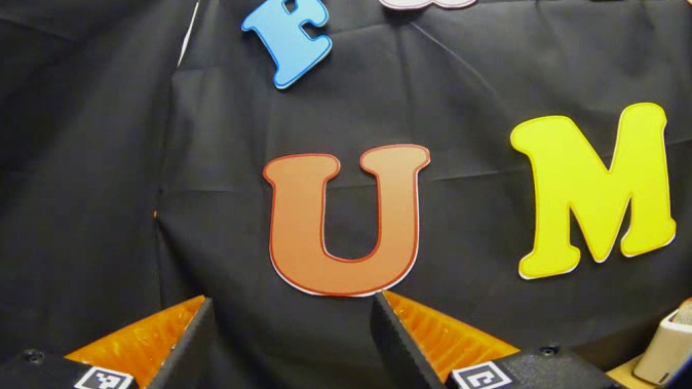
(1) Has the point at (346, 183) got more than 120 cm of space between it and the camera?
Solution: No.
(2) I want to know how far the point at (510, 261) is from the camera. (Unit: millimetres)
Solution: Around 439 mm.
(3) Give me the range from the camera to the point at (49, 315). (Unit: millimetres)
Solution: Around 399 mm.
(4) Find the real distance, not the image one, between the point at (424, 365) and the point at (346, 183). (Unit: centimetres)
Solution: Around 46.1 cm.
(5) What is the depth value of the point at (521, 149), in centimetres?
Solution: Around 45.1 cm.
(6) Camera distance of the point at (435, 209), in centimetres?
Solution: Around 49.1 cm.
